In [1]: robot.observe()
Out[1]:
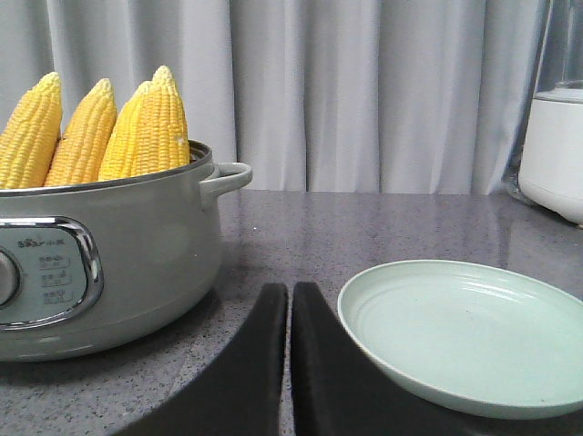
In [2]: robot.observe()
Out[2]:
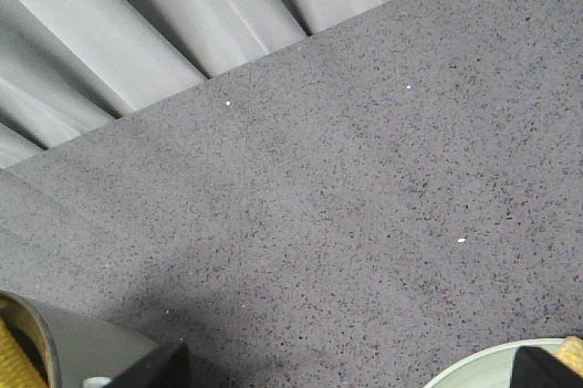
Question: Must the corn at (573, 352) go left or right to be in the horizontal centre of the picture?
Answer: left

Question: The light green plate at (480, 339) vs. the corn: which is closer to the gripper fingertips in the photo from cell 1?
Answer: light green plate

